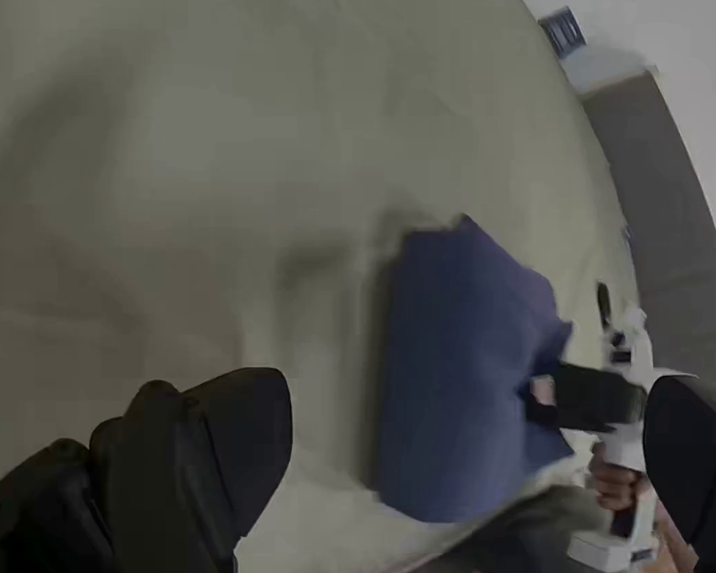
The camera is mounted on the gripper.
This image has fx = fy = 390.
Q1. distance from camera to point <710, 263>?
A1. about 730 mm

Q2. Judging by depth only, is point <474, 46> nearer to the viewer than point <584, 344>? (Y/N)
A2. Y

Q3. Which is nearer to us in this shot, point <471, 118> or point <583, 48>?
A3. point <471, 118>

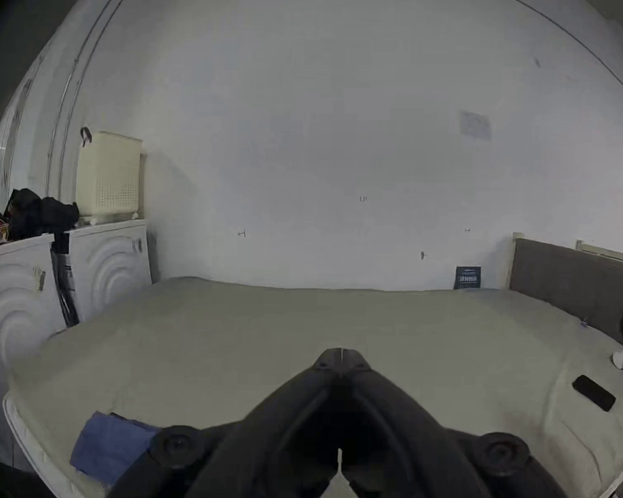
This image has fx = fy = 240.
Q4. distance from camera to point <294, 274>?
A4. about 1266 mm

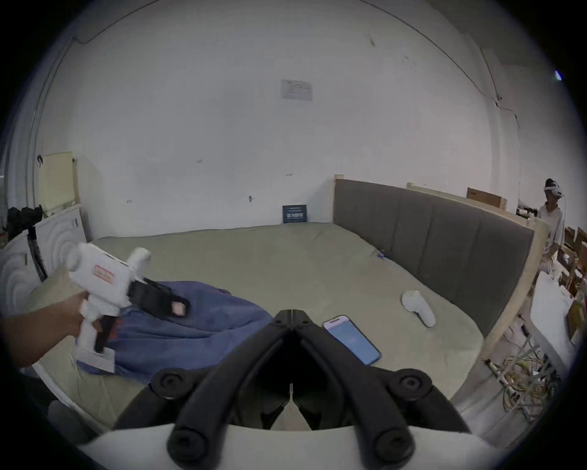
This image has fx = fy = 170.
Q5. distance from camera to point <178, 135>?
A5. about 886 mm

